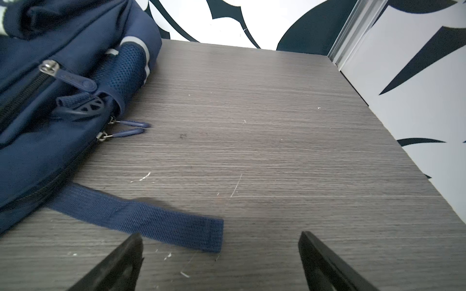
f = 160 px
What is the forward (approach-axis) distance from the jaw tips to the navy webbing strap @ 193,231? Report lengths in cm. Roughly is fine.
Approx. 3 cm.
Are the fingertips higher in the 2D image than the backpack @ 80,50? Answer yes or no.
No.
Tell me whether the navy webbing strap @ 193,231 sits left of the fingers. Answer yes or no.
Yes.
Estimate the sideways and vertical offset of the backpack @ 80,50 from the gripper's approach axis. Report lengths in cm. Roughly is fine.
16 cm to the left, then 10 cm up.
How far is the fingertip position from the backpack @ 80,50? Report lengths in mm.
Approx. 227 mm.
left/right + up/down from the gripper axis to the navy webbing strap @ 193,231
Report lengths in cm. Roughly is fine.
3 cm to the left, then 3 cm down.
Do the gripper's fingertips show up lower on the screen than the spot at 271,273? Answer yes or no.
No.
